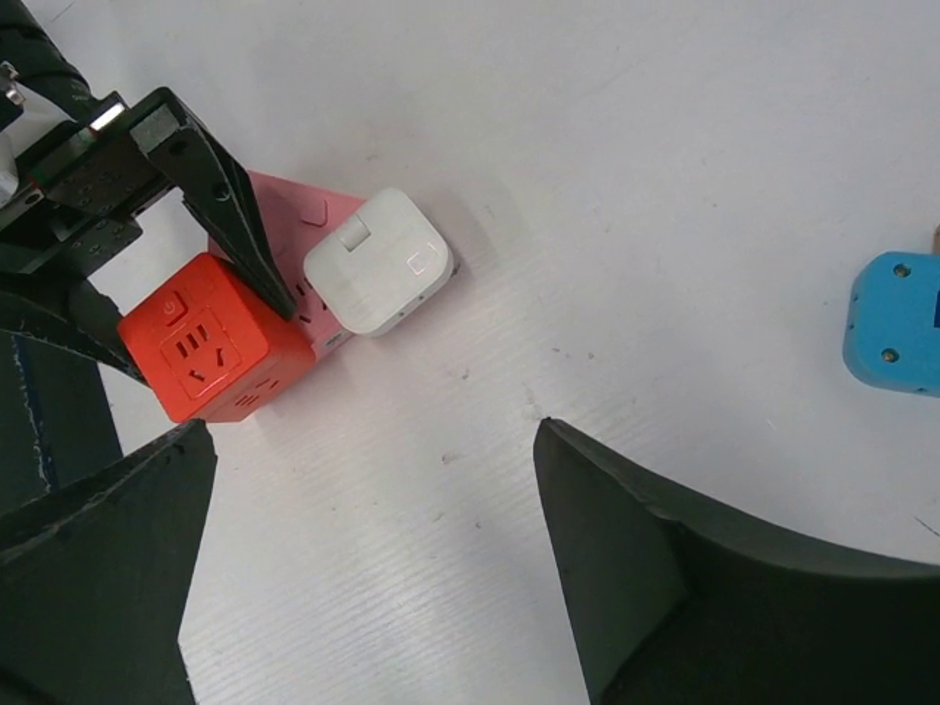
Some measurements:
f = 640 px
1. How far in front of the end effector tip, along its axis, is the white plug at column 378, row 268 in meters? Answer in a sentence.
Only counting the approach direction, the white plug at column 378, row 268 is forward of the fingertip plane by 0.149 m.
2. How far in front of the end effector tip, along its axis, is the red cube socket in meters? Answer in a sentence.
Only counting the approach direction, the red cube socket is forward of the fingertip plane by 0.100 m.
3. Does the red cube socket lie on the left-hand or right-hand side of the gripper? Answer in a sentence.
In the photo, the red cube socket is found to the left of the gripper.
